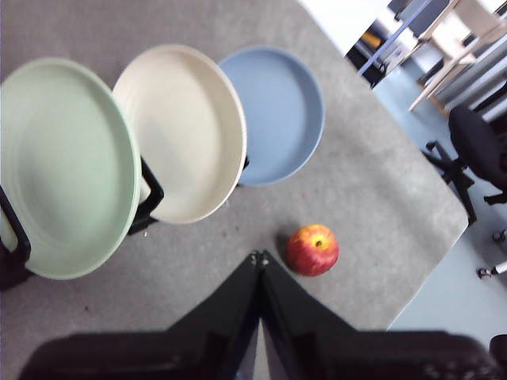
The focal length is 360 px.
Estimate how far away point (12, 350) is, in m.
0.332
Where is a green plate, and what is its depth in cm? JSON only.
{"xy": [71, 160], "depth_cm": 34.8}
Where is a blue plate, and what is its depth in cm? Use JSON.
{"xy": [279, 91], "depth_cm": 50.4}
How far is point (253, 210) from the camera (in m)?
0.552
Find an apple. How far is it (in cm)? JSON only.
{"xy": [312, 245], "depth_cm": 49.4}
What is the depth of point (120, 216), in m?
0.316
